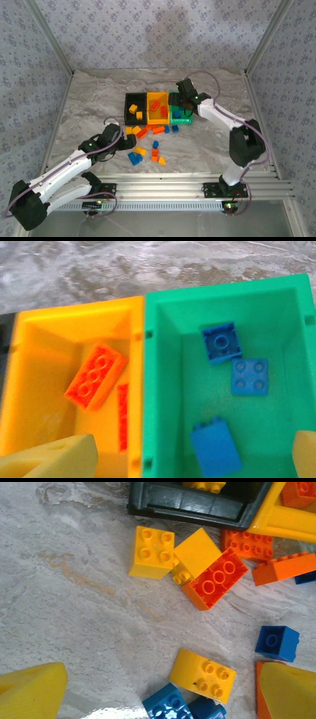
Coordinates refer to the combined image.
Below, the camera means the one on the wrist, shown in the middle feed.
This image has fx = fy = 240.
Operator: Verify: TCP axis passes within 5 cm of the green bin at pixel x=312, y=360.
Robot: No.
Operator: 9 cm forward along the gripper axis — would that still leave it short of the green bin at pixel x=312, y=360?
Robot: No.
